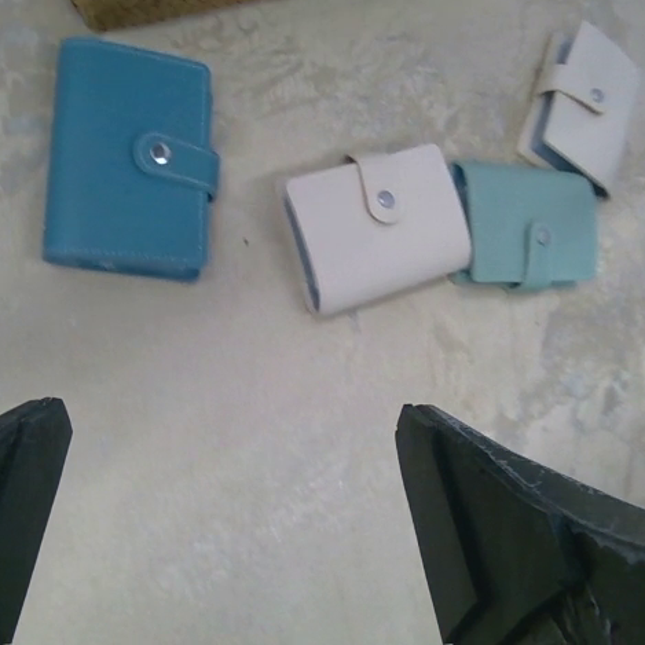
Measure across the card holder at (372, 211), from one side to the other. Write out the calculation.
Real span ≈ 7.8 cm
Opposite edges: (351, 157), (397, 291)
Span in the image = √((397 - 351)² + (291 - 157)²) = 142 px
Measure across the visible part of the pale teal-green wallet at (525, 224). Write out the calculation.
Real span ≈ 7.9 cm
Opposite edges: (525, 167), (525, 290)
Span in the image = 290 - 167 = 123 px
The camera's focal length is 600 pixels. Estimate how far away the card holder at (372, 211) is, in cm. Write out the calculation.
Depth = focal length · real span / span in the image = 600 · 7.8 / 142 = 33.0 cm
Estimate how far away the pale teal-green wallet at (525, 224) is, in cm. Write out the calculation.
Depth = focal length · real span / span in the image = 600 · 7.9 / 123 = 38.5 cm
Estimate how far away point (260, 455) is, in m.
0.308
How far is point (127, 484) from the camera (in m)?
0.282
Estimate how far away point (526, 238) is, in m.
0.366
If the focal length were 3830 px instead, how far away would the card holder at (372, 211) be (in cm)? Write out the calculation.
Depth = focal length · real span / span in the image = 3830 · 7.8 / 142 = 210.4 cm
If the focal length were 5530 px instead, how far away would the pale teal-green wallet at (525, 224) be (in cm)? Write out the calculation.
Depth = focal length · real span / span in the image = 5530 · 7.9 / 123 = 355.2 cm
